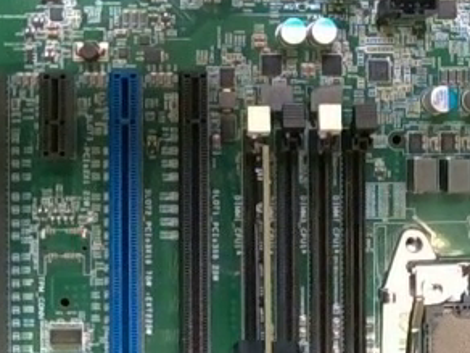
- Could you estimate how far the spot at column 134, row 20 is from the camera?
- Looks like 0.194 meters.
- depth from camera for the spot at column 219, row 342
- 0.201 meters from the camera.
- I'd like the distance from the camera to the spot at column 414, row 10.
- Roughly 0.191 meters from the viewpoint.
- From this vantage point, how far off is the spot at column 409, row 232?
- Estimated at 0.202 meters.
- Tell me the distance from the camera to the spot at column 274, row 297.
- 0.200 meters.
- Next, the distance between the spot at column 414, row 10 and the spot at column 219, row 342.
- Somewhere around 0.119 meters.
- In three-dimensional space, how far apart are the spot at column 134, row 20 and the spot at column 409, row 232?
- ~0.109 meters
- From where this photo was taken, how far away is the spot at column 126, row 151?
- Looks like 0.192 meters.
